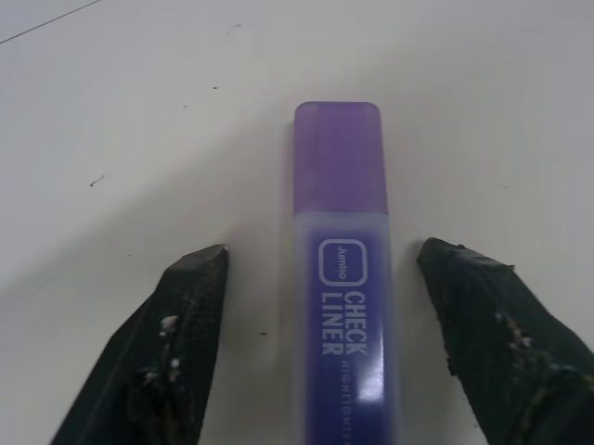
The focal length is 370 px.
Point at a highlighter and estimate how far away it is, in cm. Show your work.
Location: (339, 185)
Opposite edges: (296, 274), (389, 272)
Size in the image = sqrt((389 - 296)**2 + (274 - 272)**2) = 93 px
Real size ~ 2.3 cm
Depth = focal length * real size / size in the image = 370 * 2.3 / 93 = 9.2 cm
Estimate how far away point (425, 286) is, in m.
0.102
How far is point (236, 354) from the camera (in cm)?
9.5
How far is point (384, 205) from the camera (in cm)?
9.7
